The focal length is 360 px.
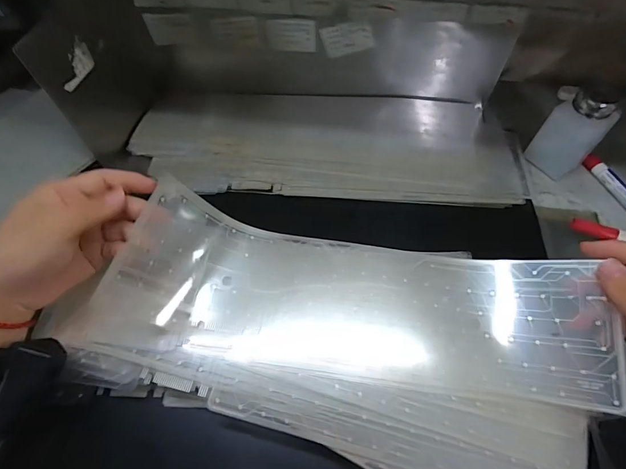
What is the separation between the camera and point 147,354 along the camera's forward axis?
303mm

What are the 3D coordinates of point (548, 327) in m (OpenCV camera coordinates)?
(0.190, 0.076, 0.287)

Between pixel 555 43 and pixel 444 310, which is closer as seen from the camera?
pixel 444 310

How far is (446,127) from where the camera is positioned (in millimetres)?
560

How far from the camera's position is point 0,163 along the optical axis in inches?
18.27

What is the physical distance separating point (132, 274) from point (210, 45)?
36.6 centimetres

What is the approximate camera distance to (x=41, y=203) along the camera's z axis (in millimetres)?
279

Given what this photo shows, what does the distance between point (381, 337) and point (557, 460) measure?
152mm

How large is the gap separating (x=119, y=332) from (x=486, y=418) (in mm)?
299

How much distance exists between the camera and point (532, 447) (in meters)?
0.26

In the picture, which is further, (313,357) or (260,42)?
(260,42)

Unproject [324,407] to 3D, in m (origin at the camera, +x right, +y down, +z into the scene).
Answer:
(0.009, 0.135, 0.279)

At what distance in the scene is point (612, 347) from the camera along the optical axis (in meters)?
0.26

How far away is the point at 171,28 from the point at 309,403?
48.1 centimetres

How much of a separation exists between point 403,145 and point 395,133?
0.03m

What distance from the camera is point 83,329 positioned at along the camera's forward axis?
0.31m

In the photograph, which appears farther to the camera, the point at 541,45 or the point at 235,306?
the point at 541,45

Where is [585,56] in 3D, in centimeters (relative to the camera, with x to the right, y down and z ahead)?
(41.7, -27.2, 54.8)

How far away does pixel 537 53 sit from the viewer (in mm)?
567

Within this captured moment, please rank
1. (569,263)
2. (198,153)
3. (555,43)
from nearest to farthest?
(569,263) → (198,153) → (555,43)

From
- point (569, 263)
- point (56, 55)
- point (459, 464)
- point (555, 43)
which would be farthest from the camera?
point (555, 43)

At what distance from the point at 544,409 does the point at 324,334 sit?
0.17 m

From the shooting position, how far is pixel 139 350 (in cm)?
30.3
